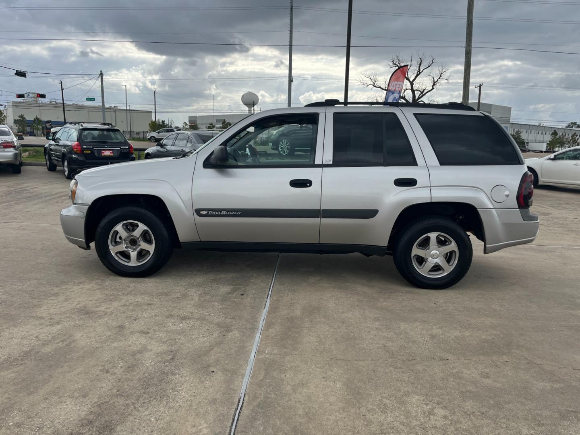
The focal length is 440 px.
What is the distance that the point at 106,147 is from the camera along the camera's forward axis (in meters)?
12.8

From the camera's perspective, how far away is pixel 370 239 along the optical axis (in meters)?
4.41

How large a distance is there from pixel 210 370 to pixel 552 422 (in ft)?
6.56

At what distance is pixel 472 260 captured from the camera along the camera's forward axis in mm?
5746

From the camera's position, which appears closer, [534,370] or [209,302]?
[534,370]

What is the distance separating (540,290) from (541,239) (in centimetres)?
287

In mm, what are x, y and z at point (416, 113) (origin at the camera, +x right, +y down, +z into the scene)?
(1293, -1066, 4531)

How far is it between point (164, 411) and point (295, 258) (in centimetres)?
329

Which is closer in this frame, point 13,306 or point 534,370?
point 534,370

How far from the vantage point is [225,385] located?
107 inches

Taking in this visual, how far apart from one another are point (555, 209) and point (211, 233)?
887cm

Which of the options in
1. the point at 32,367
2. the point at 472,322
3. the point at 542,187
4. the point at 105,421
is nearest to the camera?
the point at 105,421

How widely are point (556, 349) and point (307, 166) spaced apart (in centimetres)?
257

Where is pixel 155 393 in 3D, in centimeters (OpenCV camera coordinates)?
(-79, 104, 261)

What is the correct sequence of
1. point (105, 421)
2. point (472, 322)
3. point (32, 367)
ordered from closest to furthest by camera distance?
1. point (105, 421)
2. point (32, 367)
3. point (472, 322)

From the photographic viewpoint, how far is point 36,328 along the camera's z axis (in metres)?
3.43

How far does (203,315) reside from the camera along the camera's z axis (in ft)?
12.3

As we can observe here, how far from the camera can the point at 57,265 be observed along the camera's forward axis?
201 inches

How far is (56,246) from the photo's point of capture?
5.95m

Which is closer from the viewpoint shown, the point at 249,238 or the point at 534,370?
the point at 534,370

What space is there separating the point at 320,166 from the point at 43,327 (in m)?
2.75

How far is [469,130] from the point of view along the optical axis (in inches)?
175

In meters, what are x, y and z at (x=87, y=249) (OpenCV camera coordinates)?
(-2.35, 0.38, 5.14)
